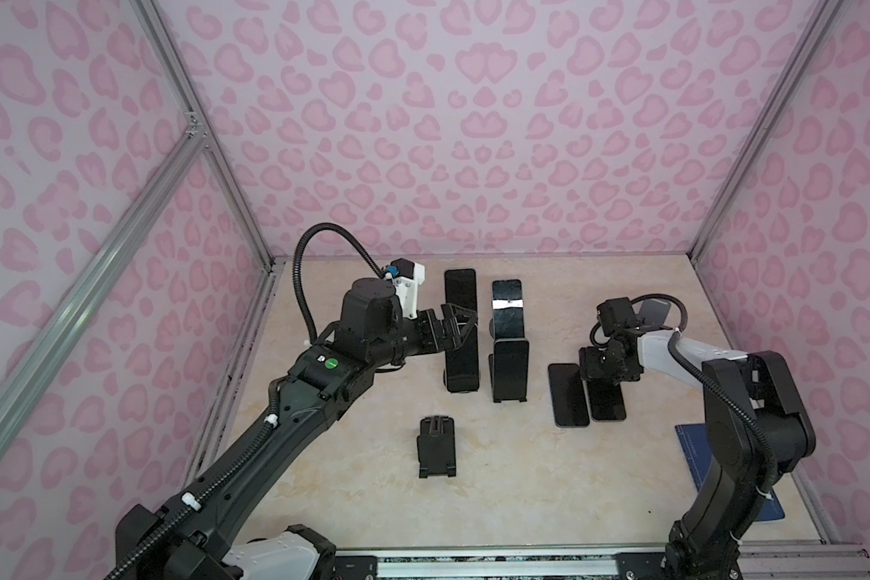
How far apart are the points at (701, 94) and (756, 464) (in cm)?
76.1
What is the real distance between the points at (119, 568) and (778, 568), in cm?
94.3
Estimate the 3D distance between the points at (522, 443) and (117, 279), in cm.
75.9
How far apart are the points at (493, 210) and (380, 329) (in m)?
0.663
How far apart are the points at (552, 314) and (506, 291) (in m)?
0.161
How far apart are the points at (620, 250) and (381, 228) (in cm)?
66.5
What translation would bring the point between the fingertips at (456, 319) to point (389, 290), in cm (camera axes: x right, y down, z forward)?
-8.7, -4.7, -16.6
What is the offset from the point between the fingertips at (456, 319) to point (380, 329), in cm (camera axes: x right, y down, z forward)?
-9.9, 0.4, -16.7
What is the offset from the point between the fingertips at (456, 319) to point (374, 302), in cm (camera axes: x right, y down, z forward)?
-10.1, -3.1, -18.9
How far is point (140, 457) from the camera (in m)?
0.797
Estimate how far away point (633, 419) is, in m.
0.926
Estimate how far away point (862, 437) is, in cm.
78.4
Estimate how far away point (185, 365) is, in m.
0.926
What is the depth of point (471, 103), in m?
0.945
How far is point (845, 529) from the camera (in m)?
0.822
